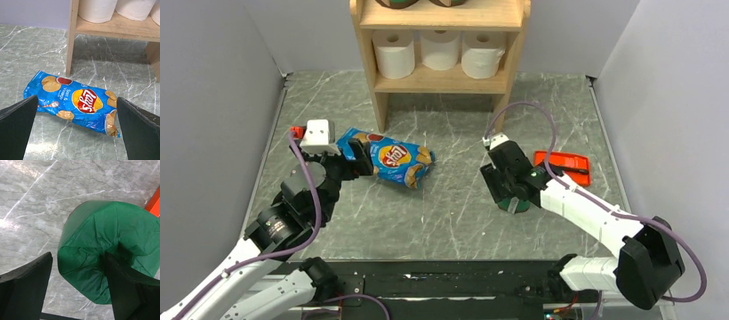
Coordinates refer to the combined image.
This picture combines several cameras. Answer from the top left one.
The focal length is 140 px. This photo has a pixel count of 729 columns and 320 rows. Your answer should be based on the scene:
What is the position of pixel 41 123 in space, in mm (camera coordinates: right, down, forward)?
(-116, 132, 428)

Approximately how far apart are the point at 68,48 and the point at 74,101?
157 mm

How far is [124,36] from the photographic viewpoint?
0.39 m

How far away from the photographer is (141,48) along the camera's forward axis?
2.293 feet

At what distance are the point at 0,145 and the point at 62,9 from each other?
25.59 inches

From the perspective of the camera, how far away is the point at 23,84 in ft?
1.62

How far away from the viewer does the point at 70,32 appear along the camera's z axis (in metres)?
0.37

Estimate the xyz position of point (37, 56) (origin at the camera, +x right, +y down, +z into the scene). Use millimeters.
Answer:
(-174, -95, 576)

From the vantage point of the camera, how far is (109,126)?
36.4 cm

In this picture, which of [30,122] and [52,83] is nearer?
[30,122]

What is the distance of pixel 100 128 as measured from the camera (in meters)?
0.37

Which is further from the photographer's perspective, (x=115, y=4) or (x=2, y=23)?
(x=2, y=23)

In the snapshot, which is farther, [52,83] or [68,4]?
[68,4]

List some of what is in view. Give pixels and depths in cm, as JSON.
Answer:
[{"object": "blue chip bag", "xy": [75, 101], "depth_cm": 41.3}]

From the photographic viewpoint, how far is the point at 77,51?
0.62m

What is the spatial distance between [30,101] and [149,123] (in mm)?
99

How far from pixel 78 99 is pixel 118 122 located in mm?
162

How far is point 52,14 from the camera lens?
64.6 centimetres
